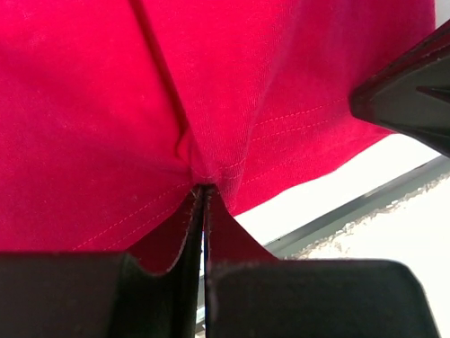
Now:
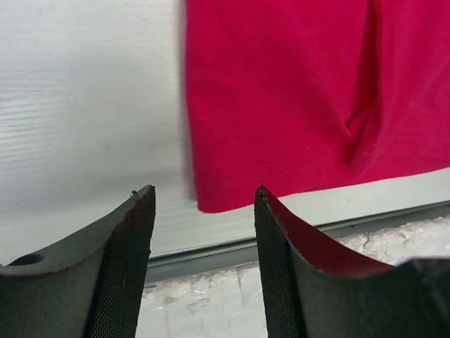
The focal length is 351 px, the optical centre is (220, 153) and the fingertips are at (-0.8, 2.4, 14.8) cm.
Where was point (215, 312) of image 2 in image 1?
out of view
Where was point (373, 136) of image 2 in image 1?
[200, 167]
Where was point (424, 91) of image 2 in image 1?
[277, 66]
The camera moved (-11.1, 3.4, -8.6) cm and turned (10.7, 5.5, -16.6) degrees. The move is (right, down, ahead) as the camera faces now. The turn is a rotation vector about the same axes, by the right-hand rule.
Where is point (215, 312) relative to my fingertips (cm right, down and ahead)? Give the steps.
Match in image 1: out of view, so can't triangulate
Estimated depth ≈ 23.1 cm
Right of the camera ≈ -0.4 cm
Down from the camera ≈ 10.6 cm
From the fingertips = (right, down, depth) - fingertips = (-0.4, 10.6, 23.1) - (-0.8, 2.4, 14.8) = (0.4, 8.2, 8.3) cm
Between the fingers? no
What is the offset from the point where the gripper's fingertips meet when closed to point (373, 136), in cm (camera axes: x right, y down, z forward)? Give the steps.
Match in image 1: (200, 167)
Lens distortion: small
Without the rotation = (200, 167) rotated by (-10.7, -5.5, 16.6) degrees = (152, 222)
Disparity in x = 152 - 373 = -221 px
Pixels from centre = 152 - 220 = -68 px
Depth = (focal length · move right - pixels from centre · move ahead) / disparity = (351 · (-11.1) - (-68) · (-8.6)) / (-221) = (-3896.1 - 584.8) / (-221) = -4480.9 / (-221) = 20.3 cm
Right of the camera = (x - centre x) · depth / focal length = (373 - 220) · 20.3 / 351 = 8.8 cm
Down from the camera = (y - centre y) · depth / focal length = (136 - 153) · 20.3 / 351 = -1.0 cm
From the fingertips = (right, down, depth) - fingertips = (8.8, -1.0, 20.3) - (-0.8, 2.4, 14.8) = (9.6, -3.4, 5.5) cm
Between the fingers? no
